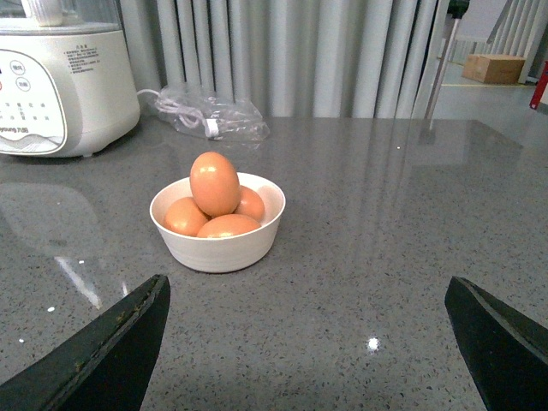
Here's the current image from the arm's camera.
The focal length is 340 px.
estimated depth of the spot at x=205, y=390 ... 0.205 m
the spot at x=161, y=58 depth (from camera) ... 0.685 m
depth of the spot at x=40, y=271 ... 0.294 m
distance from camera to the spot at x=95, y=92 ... 0.470 m
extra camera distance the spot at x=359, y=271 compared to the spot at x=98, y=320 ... 0.221 m
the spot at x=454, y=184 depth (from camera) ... 0.449 m
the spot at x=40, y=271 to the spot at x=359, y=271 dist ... 0.278 m
